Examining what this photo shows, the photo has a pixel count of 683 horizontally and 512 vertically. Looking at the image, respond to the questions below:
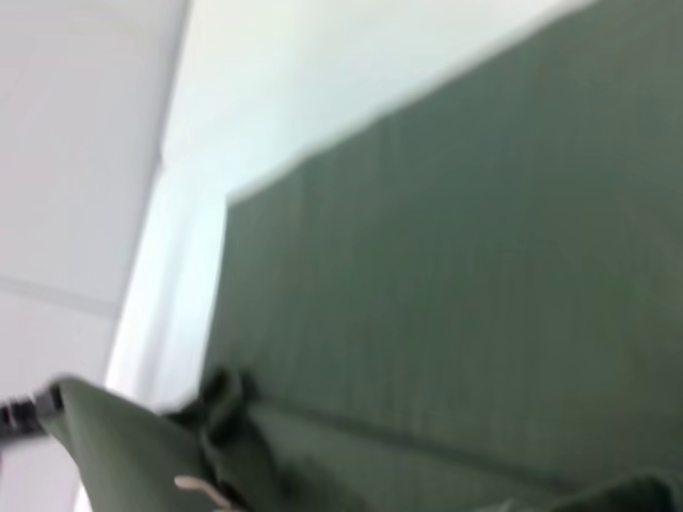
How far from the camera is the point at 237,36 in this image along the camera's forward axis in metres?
0.765

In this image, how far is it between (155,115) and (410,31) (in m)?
0.608

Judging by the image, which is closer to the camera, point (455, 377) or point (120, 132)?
point (455, 377)

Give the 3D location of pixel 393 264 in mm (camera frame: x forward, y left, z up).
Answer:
(418, -29, -4)

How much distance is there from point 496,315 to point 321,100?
11.21 inches

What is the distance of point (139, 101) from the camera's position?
37.54 inches

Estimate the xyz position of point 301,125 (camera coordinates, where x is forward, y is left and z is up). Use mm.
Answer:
(566, 41, 116)

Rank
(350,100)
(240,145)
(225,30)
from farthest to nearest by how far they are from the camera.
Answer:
(225,30)
(240,145)
(350,100)

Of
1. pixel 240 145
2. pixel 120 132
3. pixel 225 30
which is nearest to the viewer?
pixel 240 145

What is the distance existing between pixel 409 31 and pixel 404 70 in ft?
0.100

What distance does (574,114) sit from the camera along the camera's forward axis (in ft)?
1.069

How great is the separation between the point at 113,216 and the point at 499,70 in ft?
2.258

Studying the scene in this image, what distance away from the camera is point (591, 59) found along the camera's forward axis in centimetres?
32.6

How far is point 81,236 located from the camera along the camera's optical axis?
91.7 centimetres

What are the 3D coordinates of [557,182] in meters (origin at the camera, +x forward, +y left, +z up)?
(0.323, -0.104, 0.037)

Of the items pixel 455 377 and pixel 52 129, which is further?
pixel 52 129

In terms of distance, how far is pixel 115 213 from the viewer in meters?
0.923

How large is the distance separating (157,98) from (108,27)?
0.380ft

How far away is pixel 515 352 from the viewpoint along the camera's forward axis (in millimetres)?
318

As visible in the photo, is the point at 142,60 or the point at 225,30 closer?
the point at 225,30

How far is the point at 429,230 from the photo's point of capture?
1.296ft

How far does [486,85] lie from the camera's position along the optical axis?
0.386 meters

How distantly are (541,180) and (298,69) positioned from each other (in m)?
0.332
